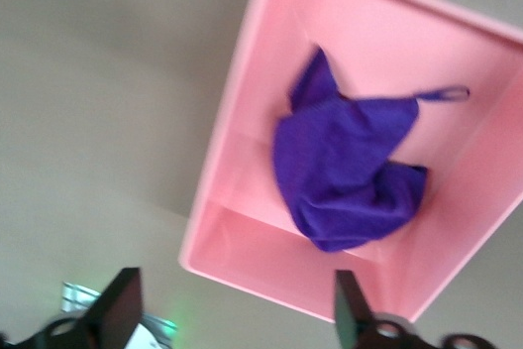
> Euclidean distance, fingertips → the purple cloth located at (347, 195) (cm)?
Approx. 26 cm
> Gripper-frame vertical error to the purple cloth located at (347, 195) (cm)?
Down by 2 cm
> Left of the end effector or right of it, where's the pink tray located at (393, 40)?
Right
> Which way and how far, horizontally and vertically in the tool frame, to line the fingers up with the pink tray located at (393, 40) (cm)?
Right by 13 cm; up by 13 cm
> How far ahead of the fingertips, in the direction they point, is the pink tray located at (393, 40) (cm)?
Approx. 20 cm
